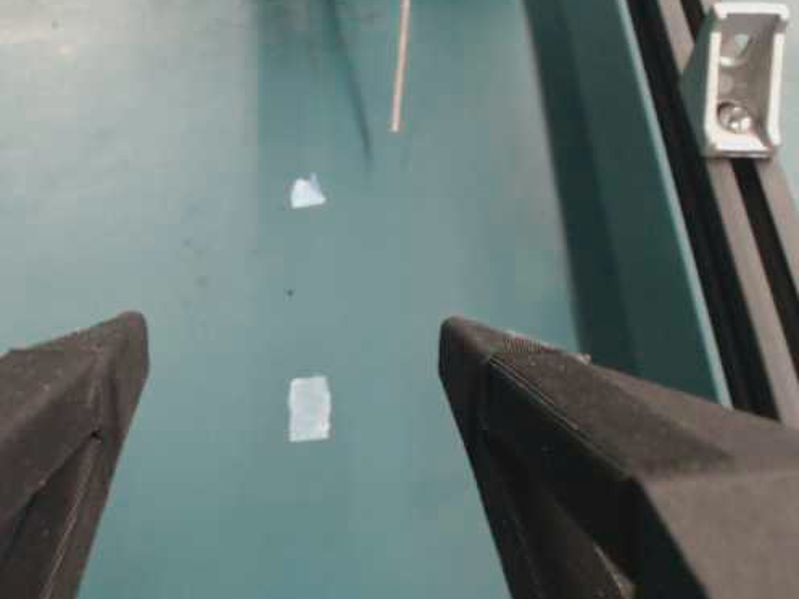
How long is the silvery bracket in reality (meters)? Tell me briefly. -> The estimate for the length of the silvery bracket is 0.038 metres.
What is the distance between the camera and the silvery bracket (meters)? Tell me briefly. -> From where the picture was taken, the silvery bracket is about 0.267 metres away.
